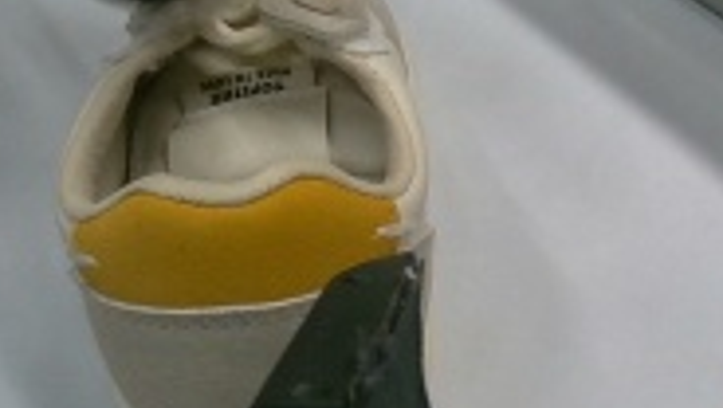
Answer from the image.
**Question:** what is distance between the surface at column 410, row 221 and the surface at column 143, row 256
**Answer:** ~45 mm

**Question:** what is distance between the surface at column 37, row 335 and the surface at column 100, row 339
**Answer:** It comes to 50 mm.

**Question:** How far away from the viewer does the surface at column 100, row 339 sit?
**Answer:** I'd say 164 mm.

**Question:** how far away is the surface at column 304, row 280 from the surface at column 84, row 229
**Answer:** It's about 36 mm.

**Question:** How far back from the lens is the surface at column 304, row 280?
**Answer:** Roughly 150 mm from the viewpoint.

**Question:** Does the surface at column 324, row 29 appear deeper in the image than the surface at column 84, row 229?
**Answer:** Yes

